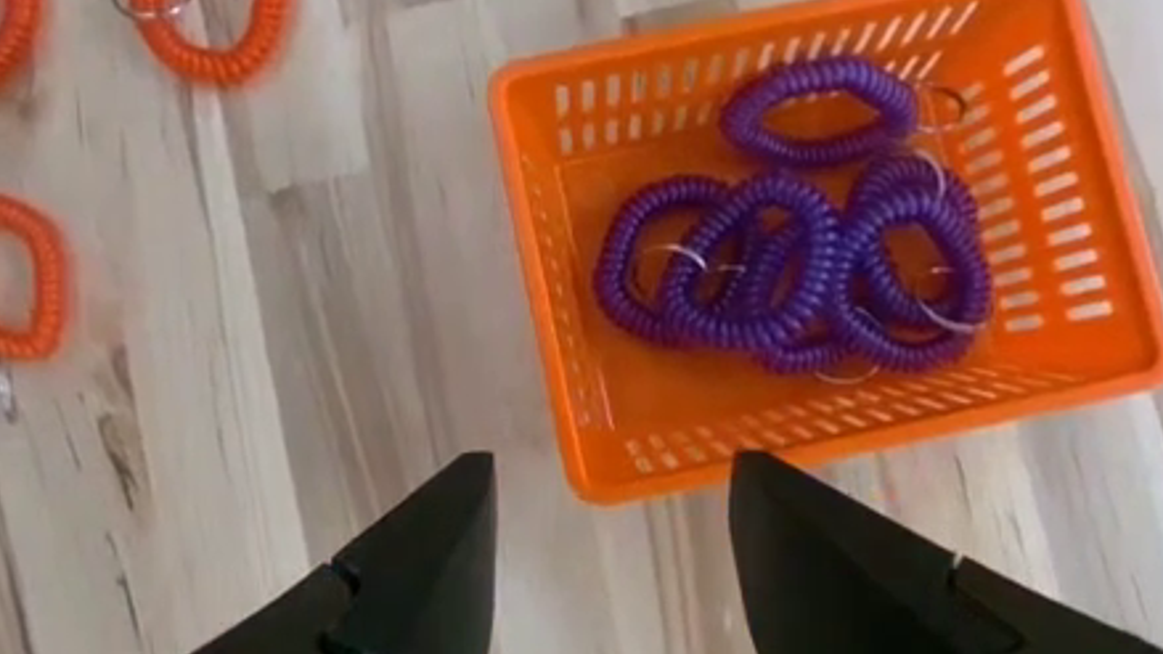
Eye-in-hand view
Input: Measure the width of the purple spring keychain located at (814, 75) from the image.
Output: 5.5 cm.
Input: How wide should I open the fingers to get around the orange basket located at (610, 107)?
Output: 15.3 cm.
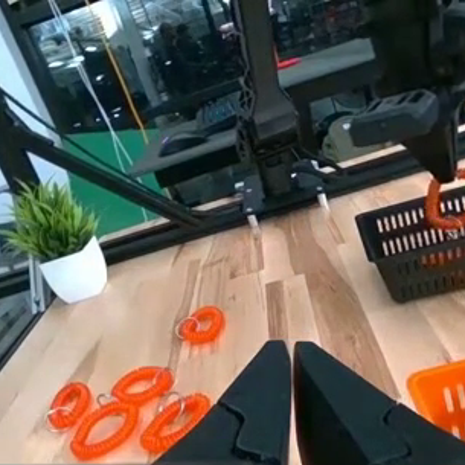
Input: Measure the width of the orange-red coil located at (86, 452) from the image.
Output: 5.7 cm.
